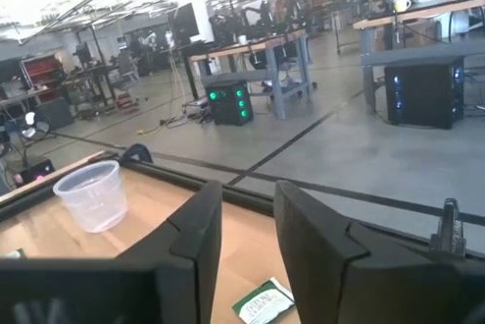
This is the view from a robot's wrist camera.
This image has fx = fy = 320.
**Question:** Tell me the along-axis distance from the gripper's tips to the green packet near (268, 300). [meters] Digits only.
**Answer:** 0.132

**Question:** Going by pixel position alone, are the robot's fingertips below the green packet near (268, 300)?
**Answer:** no

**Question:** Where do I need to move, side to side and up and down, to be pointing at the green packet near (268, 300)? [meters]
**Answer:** 0.038 to the right, 0.185 down

